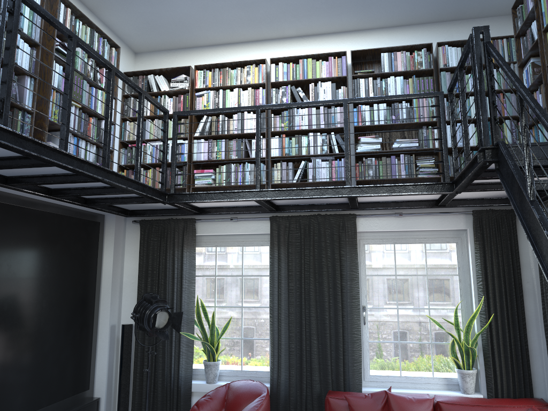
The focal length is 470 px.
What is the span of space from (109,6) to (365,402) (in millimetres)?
4664

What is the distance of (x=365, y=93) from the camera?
200 inches

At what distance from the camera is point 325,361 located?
4799 millimetres

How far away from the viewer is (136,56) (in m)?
6.03

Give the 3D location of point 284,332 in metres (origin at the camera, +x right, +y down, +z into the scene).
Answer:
(0.11, 1.52, 4.93)

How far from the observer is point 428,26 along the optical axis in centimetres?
534

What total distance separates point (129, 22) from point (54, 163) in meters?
2.90

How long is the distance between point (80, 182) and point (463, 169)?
2.91 metres

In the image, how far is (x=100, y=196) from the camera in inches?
183

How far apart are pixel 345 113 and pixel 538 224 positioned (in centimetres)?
234

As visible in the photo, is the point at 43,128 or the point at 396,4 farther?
the point at 396,4

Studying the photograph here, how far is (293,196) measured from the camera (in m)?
4.35

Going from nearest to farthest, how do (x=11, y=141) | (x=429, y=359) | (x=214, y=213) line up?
(x=11, y=141) < (x=429, y=359) < (x=214, y=213)

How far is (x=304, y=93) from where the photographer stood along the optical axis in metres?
5.48

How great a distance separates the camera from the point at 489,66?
3076 millimetres

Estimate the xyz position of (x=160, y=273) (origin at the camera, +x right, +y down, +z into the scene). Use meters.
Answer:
(-1.28, 0.98, 5.35)

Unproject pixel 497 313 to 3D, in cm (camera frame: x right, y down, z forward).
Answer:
(214, 122, 455)

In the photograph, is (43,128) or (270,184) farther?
(270,184)

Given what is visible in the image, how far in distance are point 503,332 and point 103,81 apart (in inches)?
183

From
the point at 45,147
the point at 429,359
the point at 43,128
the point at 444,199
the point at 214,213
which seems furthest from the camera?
the point at 214,213

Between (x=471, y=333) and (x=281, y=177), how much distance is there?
2.50 meters

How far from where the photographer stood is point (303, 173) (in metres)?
5.07

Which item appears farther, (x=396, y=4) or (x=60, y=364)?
(x=396, y=4)
